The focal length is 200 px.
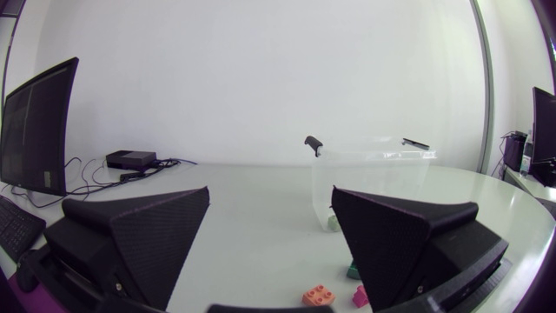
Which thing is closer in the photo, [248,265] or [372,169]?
[248,265]

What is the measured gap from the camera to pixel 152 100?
774 millimetres

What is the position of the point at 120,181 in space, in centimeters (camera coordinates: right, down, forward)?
(-53.5, 14.1, 54.7)

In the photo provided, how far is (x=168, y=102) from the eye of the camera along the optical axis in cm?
77.5

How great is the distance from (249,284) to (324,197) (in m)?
0.210

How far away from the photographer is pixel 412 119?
0.761 metres

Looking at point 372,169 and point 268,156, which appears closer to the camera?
point 372,169

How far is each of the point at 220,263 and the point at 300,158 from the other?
0.583 m

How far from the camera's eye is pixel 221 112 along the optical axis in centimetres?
78.0

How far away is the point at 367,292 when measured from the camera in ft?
0.197

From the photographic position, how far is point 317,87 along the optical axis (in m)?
0.752

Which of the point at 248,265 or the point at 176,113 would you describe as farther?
the point at 176,113

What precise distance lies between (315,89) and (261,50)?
0.881 ft

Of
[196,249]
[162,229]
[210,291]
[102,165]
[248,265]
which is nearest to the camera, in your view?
[162,229]

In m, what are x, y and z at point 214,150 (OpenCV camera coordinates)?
(-0.235, 0.038, 0.809)

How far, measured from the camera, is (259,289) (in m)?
0.227

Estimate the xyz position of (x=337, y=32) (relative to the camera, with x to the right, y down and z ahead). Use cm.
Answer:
(28.5, -46.1, 70.6)

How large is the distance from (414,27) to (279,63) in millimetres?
756

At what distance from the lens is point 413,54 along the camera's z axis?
2.304 ft

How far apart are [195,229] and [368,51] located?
89.6cm

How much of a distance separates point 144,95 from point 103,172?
402mm

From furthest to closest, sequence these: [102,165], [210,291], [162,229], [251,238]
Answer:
[102,165] → [251,238] → [210,291] → [162,229]

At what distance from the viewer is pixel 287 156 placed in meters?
0.806
